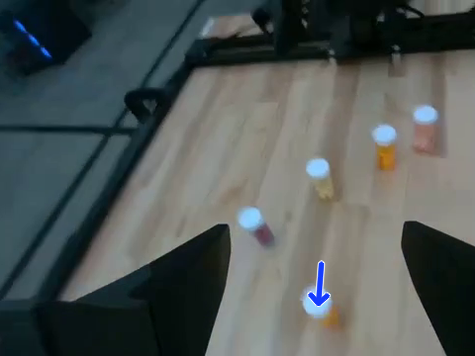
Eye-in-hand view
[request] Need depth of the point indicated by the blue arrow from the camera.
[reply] 29.5 centimetres.
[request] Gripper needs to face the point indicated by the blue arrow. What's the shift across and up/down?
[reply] 2.0 centimetres to the right / 15.1 centimetres down.
